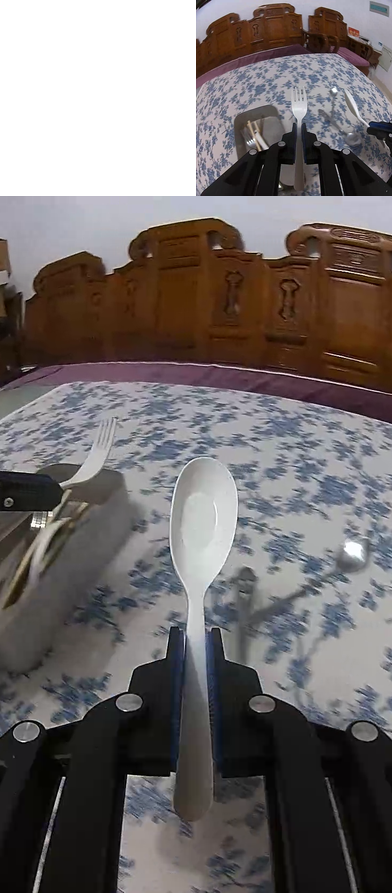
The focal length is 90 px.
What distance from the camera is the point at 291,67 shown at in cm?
45.7

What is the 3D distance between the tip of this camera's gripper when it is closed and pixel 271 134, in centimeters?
13.3

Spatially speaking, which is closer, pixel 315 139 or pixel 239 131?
pixel 315 139

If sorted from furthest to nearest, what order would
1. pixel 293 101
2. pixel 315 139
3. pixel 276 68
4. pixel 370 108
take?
pixel 276 68 > pixel 370 108 > pixel 293 101 > pixel 315 139

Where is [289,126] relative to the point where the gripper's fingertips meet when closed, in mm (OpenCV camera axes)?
(-19, 36, 119)

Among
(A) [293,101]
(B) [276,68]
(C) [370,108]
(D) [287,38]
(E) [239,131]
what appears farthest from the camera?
(D) [287,38]

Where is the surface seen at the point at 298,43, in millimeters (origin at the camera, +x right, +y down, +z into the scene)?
(45, -721, 1070)

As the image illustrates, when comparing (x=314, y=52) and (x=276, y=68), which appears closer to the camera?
(x=276, y=68)

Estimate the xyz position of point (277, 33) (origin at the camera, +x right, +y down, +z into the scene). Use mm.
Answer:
(-218, -802, 938)

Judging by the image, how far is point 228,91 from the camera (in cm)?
35.4

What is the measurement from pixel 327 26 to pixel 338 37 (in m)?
0.268

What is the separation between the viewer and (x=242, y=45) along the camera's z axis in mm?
880

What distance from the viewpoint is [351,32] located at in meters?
1.077

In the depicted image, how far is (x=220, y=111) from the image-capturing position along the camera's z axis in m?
0.277

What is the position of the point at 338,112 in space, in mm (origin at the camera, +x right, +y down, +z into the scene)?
(144, 47, 273)

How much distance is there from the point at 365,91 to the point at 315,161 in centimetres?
43.1

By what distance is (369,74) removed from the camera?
123.3 centimetres

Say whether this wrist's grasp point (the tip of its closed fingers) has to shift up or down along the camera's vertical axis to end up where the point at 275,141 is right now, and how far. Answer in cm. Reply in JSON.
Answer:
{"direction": "down", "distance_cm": 6.8}

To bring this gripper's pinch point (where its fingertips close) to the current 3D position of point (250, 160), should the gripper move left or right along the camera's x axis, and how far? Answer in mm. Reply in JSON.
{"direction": "left", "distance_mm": 42}

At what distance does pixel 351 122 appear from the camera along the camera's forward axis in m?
0.245

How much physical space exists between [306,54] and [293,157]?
0.630m

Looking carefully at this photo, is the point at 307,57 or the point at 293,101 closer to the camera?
the point at 293,101

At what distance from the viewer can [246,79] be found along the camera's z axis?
400 mm

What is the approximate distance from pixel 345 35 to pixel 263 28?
1269mm

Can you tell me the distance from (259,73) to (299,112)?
374 mm

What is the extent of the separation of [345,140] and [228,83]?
0.547 metres

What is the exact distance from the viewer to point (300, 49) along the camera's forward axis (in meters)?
0.951
